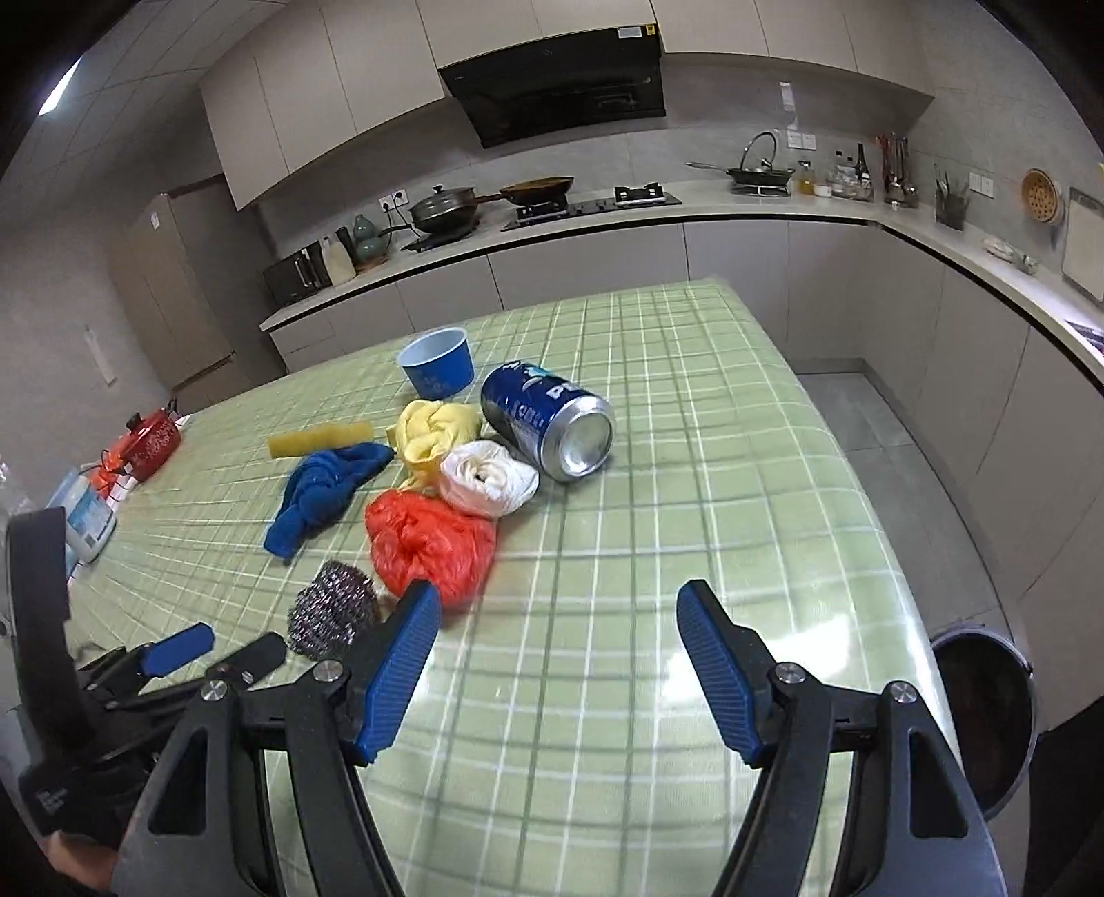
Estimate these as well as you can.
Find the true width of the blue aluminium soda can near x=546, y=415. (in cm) The true width of the blue aluminium soda can near x=546, y=415 is 6 cm.
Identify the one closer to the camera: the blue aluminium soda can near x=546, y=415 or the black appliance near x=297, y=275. Between the blue aluminium soda can near x=546, y=415 and the black appliance near x=297, y=275, the one more in the foreground is the blue aluminium soda can.
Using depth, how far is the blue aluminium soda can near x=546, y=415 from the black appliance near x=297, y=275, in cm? The Euclidean distance from the blue aluminium soda can near x=546, y=415 to the black appliance near x=297, y=275 measures 222 cm.
